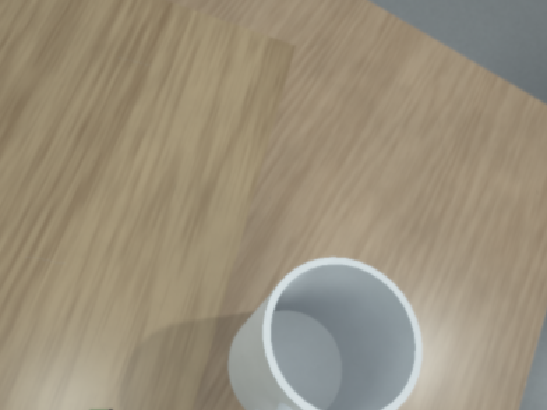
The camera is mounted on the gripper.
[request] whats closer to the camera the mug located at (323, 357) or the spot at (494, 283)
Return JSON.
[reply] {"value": "mug located at (323, 357)"}
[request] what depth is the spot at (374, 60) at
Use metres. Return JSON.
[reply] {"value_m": 0.399}
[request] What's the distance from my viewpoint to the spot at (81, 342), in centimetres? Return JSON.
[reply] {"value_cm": 25.5}
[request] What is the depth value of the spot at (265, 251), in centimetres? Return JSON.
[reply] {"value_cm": 30.7}
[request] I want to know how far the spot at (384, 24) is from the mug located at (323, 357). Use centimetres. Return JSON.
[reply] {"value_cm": 27.7}
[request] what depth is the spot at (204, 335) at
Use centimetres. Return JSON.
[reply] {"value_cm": 27.3}
